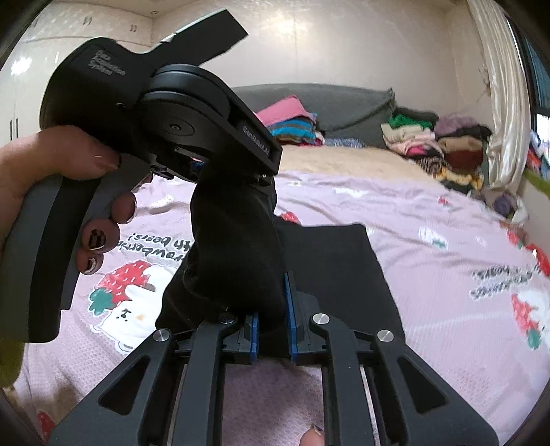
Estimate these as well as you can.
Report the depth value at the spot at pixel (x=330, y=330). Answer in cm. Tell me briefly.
The camera sees the spot at pixel (x=330, y=330) at a depth of 6.9 cm.

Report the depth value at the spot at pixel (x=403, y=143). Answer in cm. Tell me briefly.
The camera sees the spot at pixel (x=403, y=143) at a depth of 130.6 cm.

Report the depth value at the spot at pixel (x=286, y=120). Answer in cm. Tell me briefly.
The camera sees the spot at pixel (x=286, y=120) at a depth of 153.1 cm.

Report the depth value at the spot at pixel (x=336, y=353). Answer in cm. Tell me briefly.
The camera sees the spot at pixel (x=336, y=353) at a depth of 5.7 cm.

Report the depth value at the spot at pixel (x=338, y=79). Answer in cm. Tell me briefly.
The camera sees the spot at pixel (x=338, y=79) at a depth of 171.3 cm.

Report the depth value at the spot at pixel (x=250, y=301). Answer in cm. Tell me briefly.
The camera sees the spot at pixel (x=250, y=301) at a depth of 8.7 cm.

